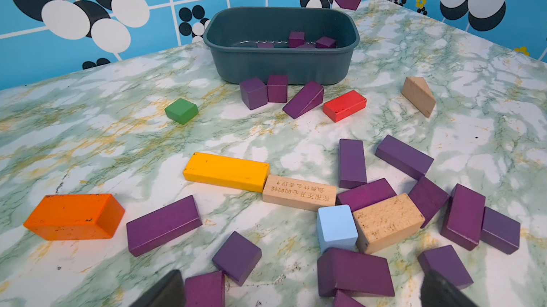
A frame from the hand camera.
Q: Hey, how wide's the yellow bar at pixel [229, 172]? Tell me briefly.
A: I'd estimate 3.2 centimeters.
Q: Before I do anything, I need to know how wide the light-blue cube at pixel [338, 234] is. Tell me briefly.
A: I'd put it at 3.3 centimeters.
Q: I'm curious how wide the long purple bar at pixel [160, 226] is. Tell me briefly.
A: Somewhere near 3.1 centimeters.
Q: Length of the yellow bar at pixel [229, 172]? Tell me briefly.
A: Approximately 9.1 centimeters.
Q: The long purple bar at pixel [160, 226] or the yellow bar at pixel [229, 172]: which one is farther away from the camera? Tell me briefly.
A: The yellow bar, it's more distant.
